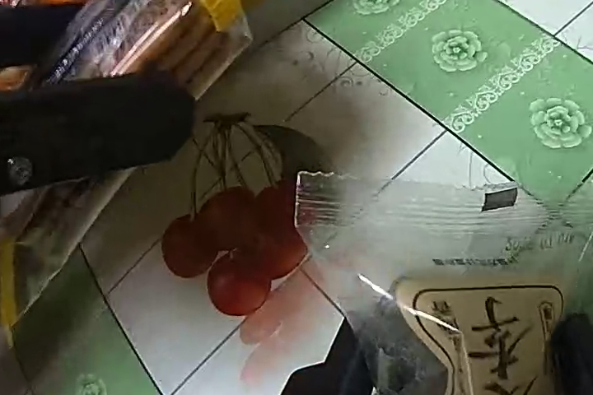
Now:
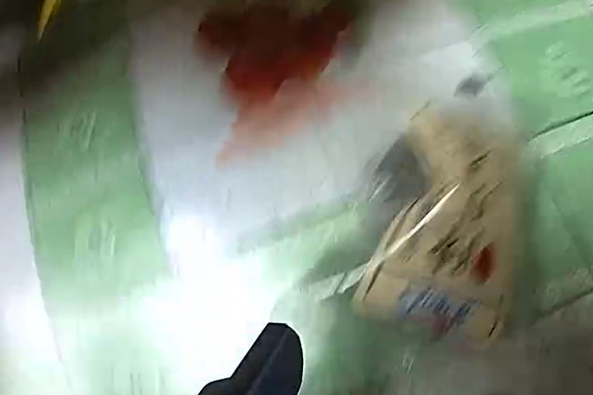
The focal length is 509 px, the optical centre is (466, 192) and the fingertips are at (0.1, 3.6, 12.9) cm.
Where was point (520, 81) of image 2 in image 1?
[521, 153]
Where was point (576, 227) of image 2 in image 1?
out of view
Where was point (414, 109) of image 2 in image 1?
[421, 237]
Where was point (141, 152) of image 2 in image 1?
out of view
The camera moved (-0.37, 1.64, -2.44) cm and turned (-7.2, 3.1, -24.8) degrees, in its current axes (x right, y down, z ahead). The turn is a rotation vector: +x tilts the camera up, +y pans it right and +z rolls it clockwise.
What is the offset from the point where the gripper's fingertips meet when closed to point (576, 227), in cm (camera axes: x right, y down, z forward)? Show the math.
In image 1: out of view, so can't triangulate
Depth by eye ≈ 17.5 cm
Right of the camera = (x - centre x) * depth / focal length = (576 - 466) * 17.5 / 509 = 3.8 cm
Down from the camera = (y - centre y) * depth / focal length = (227 - 192) * 17.5 / 509 = 1.2 cm
From the fingertips = (right, down, depth) - fingertips = (3.8, 1.2, 17.5) - (0.1, 3.6, 12.9) = (3.7, -2.4, 4.6) cm
If I closed now, would that point be between the fingertips? no
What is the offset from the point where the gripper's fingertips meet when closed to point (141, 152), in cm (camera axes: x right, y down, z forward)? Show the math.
In image 1: out of view, so can't triangulate
Depth by eye ≈ 15.6 cm
Right of the camera ≈ -11.7 cm
Down from the camera ≈ -1.4 cm
From the fingertips = (right, down, depth) - fingertips = (-11.7, -1.4, 15.6) - (0.1, 3.6, 12.9) = (-11.8, -5.0, 2.7) cm
If I closed now, would that point be between the fingertips? no
